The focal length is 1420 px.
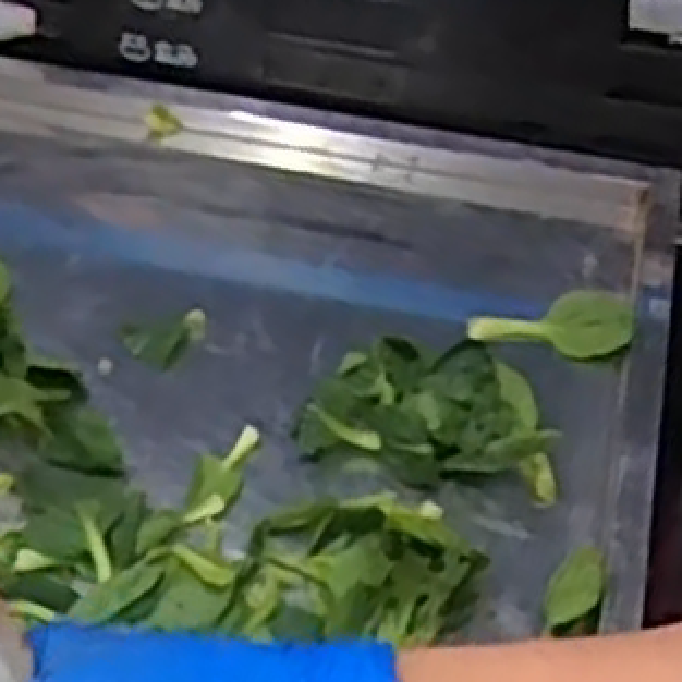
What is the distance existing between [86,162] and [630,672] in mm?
612

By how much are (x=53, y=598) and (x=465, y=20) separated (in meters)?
0.39

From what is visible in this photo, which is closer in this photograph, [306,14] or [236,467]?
[236,467]

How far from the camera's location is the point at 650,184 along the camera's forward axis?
32.67 inches

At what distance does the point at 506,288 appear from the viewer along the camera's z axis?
93.3 centimetres

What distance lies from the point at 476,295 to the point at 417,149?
5.68 inches

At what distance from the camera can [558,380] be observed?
76.1 centimetres

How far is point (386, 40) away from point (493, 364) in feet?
0.70

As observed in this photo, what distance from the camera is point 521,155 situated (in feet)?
2.77

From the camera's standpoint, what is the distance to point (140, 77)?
876 millimetres

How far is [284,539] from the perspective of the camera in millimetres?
691

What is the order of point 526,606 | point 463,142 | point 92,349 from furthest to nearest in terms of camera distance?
1. point 463,142
2. point 92,349
3. point 526,606

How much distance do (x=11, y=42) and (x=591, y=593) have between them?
501 millimetres

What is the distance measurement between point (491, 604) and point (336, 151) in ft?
1.03

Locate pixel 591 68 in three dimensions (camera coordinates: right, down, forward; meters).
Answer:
(0.144, -0.156, 0.805)

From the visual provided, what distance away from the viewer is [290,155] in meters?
0.87

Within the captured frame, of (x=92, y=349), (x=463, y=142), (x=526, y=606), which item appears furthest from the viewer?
(x=463, y=142)

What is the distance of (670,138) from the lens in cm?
82.5

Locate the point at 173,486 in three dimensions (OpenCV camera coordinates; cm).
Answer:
(-8.4, 7.2, 71.5)

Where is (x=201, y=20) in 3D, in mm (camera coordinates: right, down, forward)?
(-84, -194, 844)

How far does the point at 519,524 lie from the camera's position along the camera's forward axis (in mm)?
721
